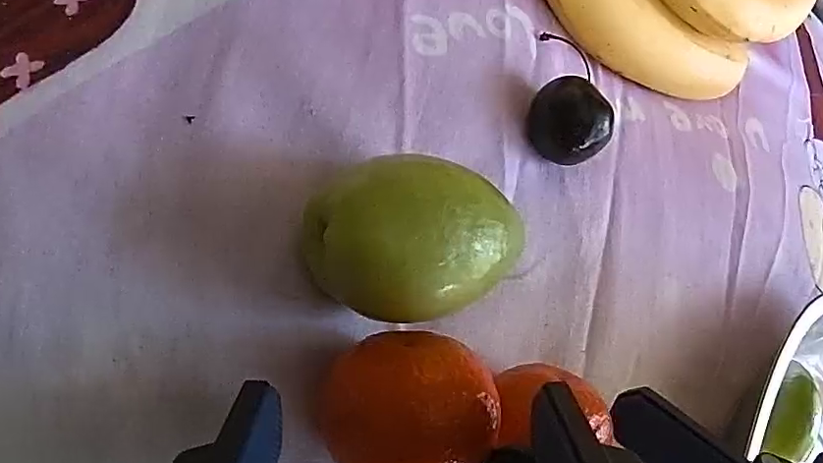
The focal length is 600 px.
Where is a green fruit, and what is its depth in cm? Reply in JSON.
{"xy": [411, 238], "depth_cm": 12.6}
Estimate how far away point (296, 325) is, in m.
0.140
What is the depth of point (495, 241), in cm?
13.9
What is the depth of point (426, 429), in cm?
12.2
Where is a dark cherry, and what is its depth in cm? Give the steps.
Pixel: (569, 123)
Opposite edges: (542, 86), (593, 154)
Size in the image = sqrt((593 - 542)**2 + (154 - 86)**2) = 85 px
Real size ~ 2.7 cm
Distance = focal length * real size / size in the image = 600 * 2.7 / 85 = 19.1 cm
